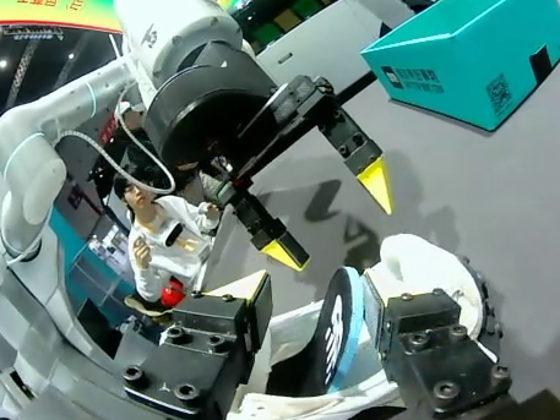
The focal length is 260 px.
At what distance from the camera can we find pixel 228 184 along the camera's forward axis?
0.728ft

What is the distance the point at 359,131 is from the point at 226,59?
4.20 inches

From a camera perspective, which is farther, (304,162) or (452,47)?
(304,162)

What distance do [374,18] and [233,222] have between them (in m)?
2.388

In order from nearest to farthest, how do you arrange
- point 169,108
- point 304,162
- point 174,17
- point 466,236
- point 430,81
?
point 169,108
point 174,17
point 466,236
point 430,81
point 304,162

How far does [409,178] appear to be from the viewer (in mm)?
320

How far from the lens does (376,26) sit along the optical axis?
191.6 cm

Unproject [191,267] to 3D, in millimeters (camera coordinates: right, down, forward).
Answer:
(-471, 310, 1304)

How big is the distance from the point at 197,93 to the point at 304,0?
276.6 cm

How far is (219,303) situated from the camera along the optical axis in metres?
0.088

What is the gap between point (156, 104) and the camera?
130 mm

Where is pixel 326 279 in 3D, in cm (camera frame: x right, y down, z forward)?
(5.5, 8.7, 31.0)

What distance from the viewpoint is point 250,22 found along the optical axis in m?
2.134

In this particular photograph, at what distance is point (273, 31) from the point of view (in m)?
2.239

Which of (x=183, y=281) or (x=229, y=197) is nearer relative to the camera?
(x=229, y=197)

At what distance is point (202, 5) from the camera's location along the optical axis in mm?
164

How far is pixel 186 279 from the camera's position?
132.4cm

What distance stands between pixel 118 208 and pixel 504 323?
3.661 meters

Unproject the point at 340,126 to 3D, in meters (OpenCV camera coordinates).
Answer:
(0.039, -0.054, 0.160)

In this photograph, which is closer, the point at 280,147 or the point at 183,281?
the point at 280,147

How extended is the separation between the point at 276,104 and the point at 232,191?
0.284 ft

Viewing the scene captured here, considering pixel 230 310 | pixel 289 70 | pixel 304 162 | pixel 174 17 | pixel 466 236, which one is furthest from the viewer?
pixel 289 70

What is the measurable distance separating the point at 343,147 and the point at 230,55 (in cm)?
11.0
